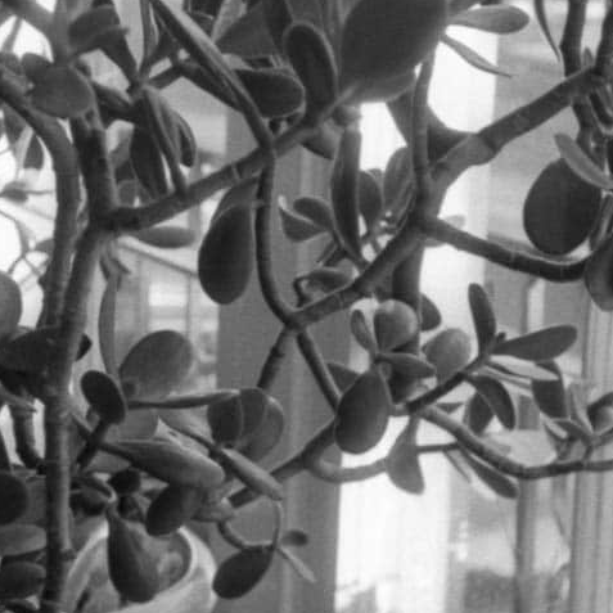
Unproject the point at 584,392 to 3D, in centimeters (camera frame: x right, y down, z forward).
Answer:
(14, 4, 88)

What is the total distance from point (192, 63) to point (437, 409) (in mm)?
198

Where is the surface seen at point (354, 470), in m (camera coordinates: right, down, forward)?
(0.02, 0.07, 0.73)

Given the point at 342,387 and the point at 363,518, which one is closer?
the point at 342,387

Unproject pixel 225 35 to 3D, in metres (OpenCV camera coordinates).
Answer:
(-0.02, -0.08, 0.53)

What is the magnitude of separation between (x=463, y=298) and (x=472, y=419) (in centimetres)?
50

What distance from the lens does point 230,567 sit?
2.27ft

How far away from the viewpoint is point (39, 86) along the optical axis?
458mm

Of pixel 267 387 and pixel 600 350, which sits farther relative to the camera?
pixel 600 350

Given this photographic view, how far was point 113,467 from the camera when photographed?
3.21ft

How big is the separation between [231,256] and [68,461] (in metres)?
0.08

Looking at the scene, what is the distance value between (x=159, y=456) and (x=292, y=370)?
670 mm

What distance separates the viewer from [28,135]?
3.34 ft

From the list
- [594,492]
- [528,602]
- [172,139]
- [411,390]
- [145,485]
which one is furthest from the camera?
[528,602]

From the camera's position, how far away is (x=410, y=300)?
2.17 feet

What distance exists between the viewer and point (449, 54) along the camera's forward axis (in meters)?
1.22

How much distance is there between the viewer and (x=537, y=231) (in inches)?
22.6

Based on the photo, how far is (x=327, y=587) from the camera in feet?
4.06

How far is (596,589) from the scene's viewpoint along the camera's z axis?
1.03 m

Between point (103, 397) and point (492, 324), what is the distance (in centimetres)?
19

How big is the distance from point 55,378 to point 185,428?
0.17m

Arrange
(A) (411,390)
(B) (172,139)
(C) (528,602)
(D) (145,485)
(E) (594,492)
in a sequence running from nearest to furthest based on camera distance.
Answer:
(B) (172,139) < (A) (411,390) < (D) (145,485) < (E) (594,492) < (C) (528,602)

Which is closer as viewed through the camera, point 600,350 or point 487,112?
point 600,350
